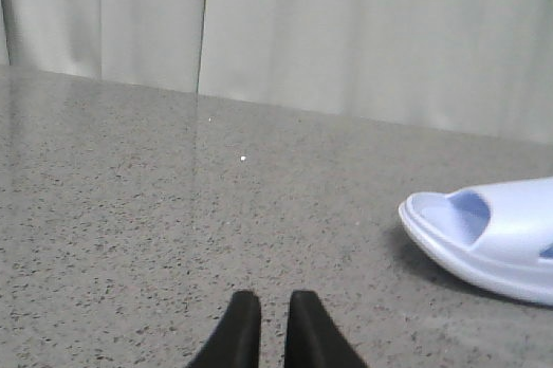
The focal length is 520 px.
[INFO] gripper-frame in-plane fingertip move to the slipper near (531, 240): 0.147 metres right and 0.064 metres down
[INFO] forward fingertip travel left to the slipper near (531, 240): 0.167 metres
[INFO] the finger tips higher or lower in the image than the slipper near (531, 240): lower
